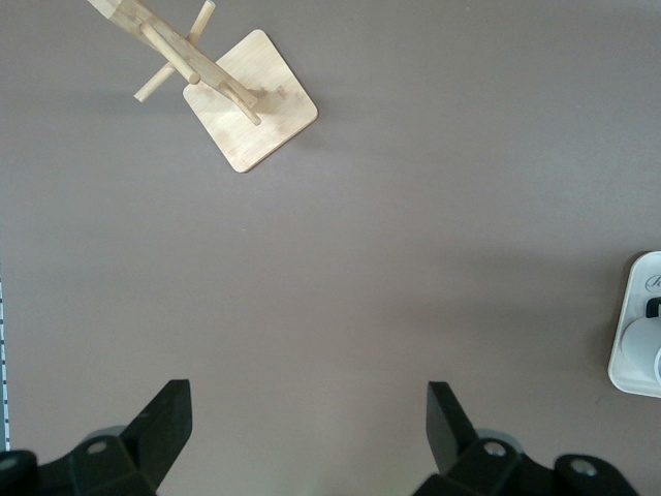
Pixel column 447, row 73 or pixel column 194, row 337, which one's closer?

Pixel column 447, row 73.

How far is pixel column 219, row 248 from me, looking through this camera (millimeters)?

669 mm.

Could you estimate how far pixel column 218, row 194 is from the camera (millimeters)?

657 mm.

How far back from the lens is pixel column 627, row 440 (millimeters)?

630 mm.

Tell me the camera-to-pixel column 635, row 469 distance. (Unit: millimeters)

634 mm.

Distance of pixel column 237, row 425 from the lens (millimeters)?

708 mm.

